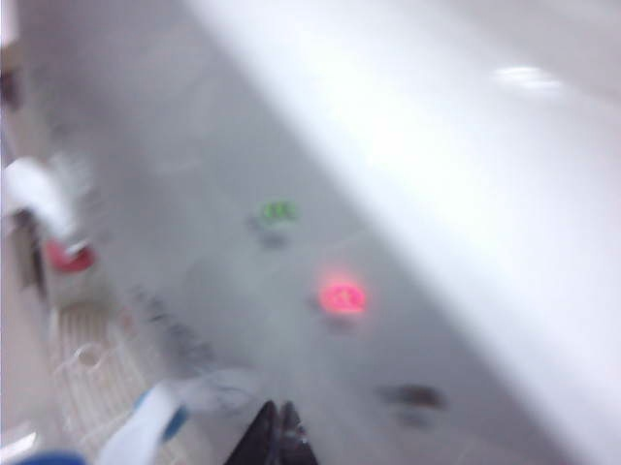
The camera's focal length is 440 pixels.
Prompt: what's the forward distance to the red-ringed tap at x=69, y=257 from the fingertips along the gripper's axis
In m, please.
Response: About 0.130 m.

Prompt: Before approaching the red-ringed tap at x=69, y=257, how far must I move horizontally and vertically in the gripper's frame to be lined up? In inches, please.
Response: Left by 5.0 in, down by 2.1 in.

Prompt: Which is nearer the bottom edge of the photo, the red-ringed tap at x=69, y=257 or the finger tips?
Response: The finger tips.

